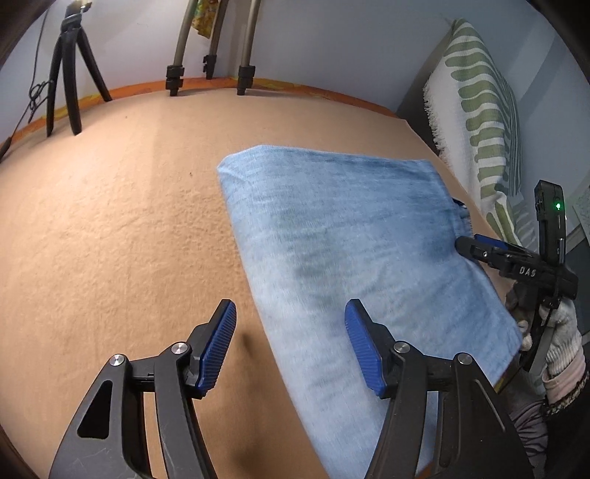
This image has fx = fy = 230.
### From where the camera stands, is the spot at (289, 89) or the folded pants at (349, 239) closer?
The folded pants at (349, 239).

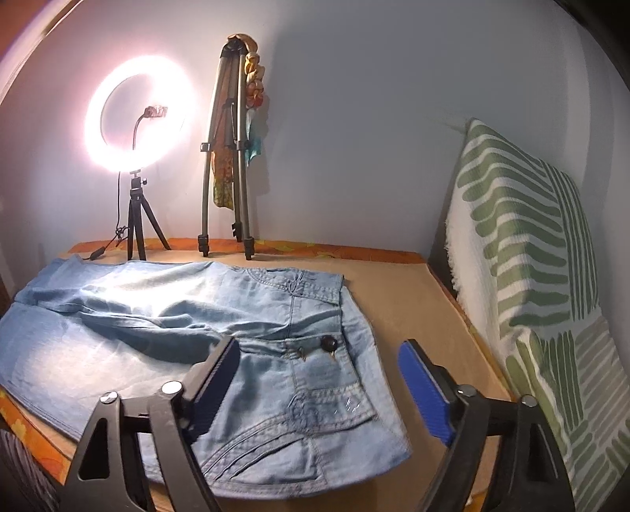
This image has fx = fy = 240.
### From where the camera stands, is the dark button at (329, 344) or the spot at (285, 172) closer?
The dark button at (329, 344).

